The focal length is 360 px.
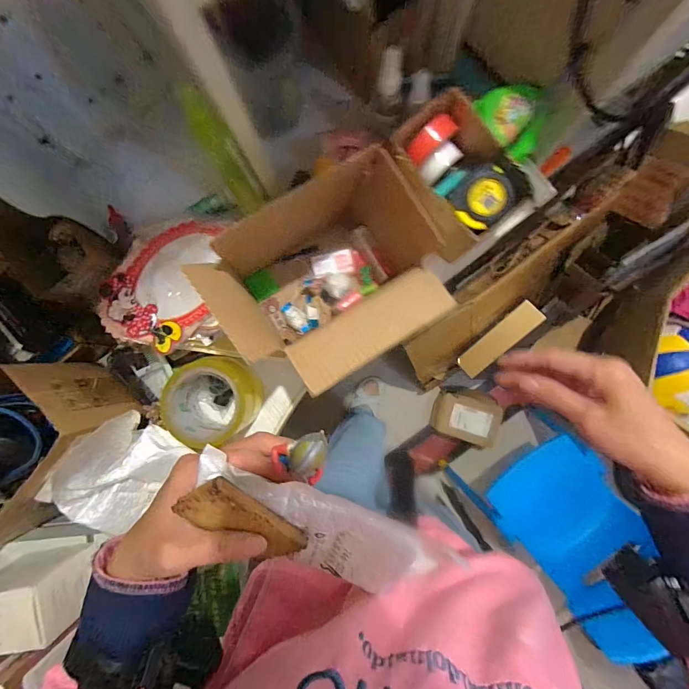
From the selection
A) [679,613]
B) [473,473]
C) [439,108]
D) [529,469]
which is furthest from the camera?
[473,473]

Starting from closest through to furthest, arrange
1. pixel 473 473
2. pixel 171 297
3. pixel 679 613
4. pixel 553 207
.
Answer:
pixel 679 613 → pixel 171 297 → pixel 553 207 → pixel 473 473

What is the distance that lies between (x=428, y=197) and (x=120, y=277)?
1.257 feet

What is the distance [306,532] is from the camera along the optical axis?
224 mm

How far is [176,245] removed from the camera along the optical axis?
43.6 cm

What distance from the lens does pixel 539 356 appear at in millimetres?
288

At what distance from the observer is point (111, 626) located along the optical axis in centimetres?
25.7

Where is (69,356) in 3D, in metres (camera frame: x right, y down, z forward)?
(-0.343, 0.016, 0.447)

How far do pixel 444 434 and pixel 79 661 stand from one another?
108.2 cm

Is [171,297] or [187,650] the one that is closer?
[187,650]

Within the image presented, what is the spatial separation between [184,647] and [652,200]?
101.8cm

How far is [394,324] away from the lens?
13.72 inches

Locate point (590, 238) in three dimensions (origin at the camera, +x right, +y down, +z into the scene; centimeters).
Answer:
(57.9, -25.0, 84.2)

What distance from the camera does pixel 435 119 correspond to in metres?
0.39

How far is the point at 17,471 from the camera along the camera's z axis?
0.36 m

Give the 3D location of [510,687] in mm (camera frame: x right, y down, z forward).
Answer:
(90, 187, 195)

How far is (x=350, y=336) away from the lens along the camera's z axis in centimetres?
34.6

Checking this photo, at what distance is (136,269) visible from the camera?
0.45 metres

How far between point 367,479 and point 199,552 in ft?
1.41

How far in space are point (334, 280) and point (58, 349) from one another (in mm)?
348

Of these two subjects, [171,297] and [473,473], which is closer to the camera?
[171,297]

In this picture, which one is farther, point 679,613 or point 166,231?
point 166,231

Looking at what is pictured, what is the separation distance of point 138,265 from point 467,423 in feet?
3.36
